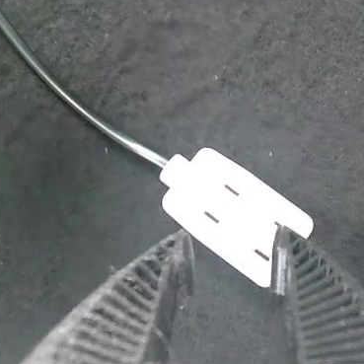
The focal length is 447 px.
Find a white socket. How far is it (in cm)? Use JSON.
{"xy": [229, 208], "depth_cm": 16.1}
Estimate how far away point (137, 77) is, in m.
0.182
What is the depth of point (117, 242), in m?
0.173
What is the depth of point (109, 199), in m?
0.175
